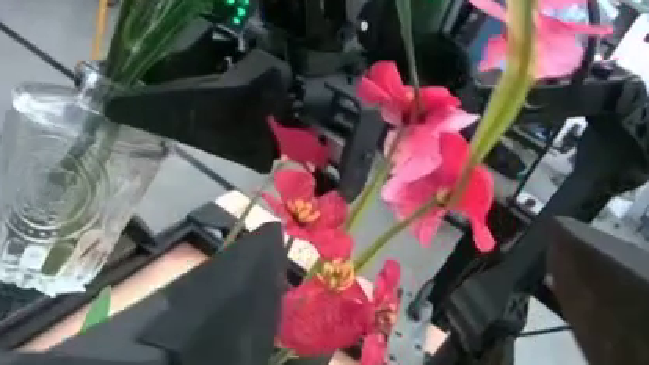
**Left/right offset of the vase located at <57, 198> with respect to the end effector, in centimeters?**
left: 14.4 cm

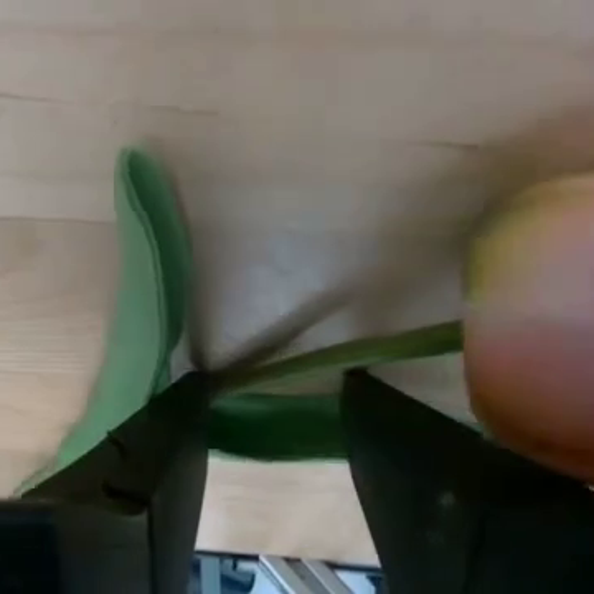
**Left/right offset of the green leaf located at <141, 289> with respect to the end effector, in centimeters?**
left: 2.5 cm

